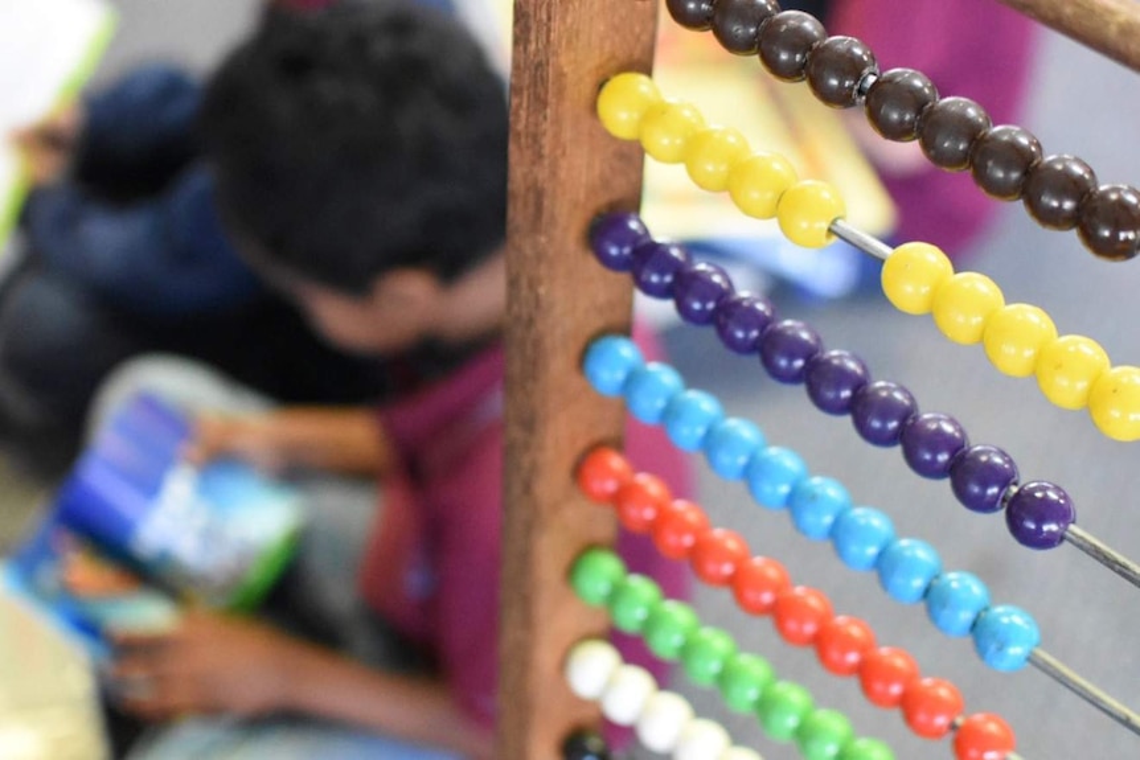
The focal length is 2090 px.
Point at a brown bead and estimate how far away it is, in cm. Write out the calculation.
Pixel: (1057, 190)
Edge pixels: (1038, 224), (1077, 157)
Apparent size = √((1077 - 1038)² + (224 - 157)²) = 78 px
Physical size ≈ 2.0 cm
Distance = focal length × physical size / apparent size = 2090 × 2.0 / 78 = 53.6 cm
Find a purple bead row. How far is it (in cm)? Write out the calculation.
Pixel: (836, 380)
Edge pixels: (594, 225), (1062, 530)
Apparent size = √((1062 - 594)² + (530 - 225)²) = 559 px
Physical size ≈ 16.4 cm
Distance = focal length × physical size / apparent size = 2090 × 16.4 / 559 = 61.3 cm
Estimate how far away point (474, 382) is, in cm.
88.6
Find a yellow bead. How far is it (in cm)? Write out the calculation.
Pixel: (1017, 337)
Edge pixels: (997, 368), (1037, 308)
Apparent size = √((1037 - 997)² + (368 - 308)²) = 72 px
Physical size ≈ 1.9 cm
Distance = focal length × physical size / apparent size = 2090 × 1.9 / 72 = 55.2 cm
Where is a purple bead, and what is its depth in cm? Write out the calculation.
Pixel: (981, 477)
Edge pixels: (964, 506), (999, 448)
Apparent size = √((999 - 964)² + (506 - 448)²) = 68 px
Physical size ≈ 1.9 cm
Distance = focal length × physical size / apparent size = 2090 × 1.9 / 68 = 58.4 cm
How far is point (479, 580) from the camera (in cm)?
83.1
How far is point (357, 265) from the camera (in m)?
0.84
